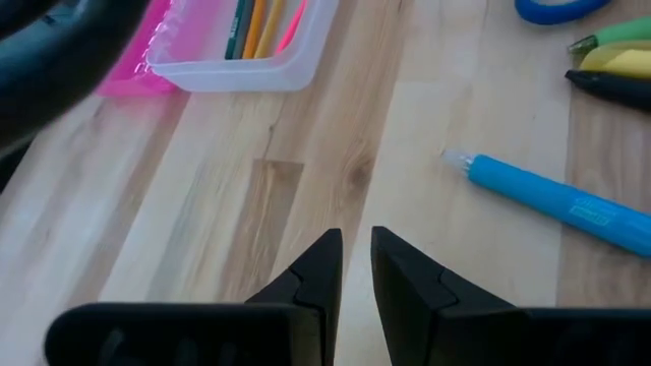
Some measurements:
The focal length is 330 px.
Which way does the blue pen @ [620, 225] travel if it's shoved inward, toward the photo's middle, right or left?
left
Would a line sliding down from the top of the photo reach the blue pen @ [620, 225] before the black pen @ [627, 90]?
no
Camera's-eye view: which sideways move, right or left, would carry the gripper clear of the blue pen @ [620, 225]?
left
